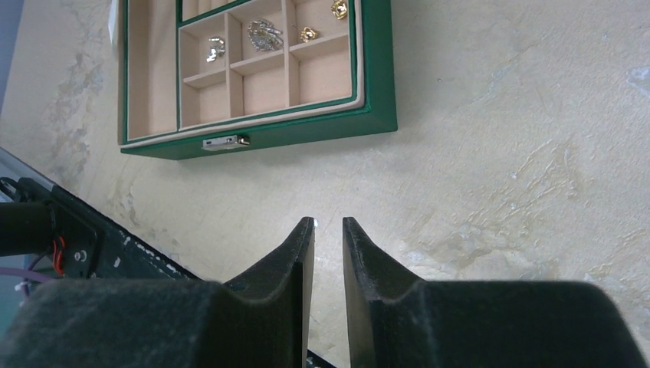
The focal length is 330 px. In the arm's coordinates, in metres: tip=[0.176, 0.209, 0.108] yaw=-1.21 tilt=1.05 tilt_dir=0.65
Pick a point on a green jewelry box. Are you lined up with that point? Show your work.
Green jewelry box: at (303, 92)
Spot straight below the gripper: (391, 221)
Gap right in the image ≈ -0.046 m
Gap up in the image ≈ 0.088 m
Image right, in the arm's axes = (cos(yaw), sin(yaw)) = (cos(-1.21), sin(-1.21)) = (0.353, -0.936)
Image up, in the arm's axes = (-sin(yaw), cos(yaw)) = (0.936, 0.353)
Move = gap right × image right + gap up × image up = -0.046 × (0.353, -0.936) + 0.088 × (0.936, 0.353) = (0.066, 0.074) m
Goal = tip + move = (0.176, 0.209) + (0.066, 0.074) = (0.242, 0.283) m
Length of the move = √(0.066² + 0.074²) = 0.099 m
Lined up (within 0.02 m)? 0.099 ≥ 0.02, so no
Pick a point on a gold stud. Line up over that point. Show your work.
Gold stud: at (310, 34)
Spot straight below the gripper: (391, 221)
Gap right in the image ≈ -0.040 m
Gap up in the image ≈ 0.126 m
Image right, in the arm's axes = (cos(yaw), sin(yaw)) = (cos(-1.21), sin(-1.21)) = (0.353, -0.936)
Image up, in the arm's axes = (-sin(yaw), cos(yaw)) = (0.936, 0.353)
Move = gap right × image right + gap up × image up = -0.040 × (0.353, -0.936) + 0.126 × (0.936, 0.353) = (0.104, 0.082) m
Goal = tip + move = (0.176, 0.209) + (0.104, 0.082) = (0.280, 0.291) m
Length of the move = √(0.104² + 0.082²) = 0.132 m
Already lined up (within 0.02 m)? 0.132 ≥ 0.02, so no
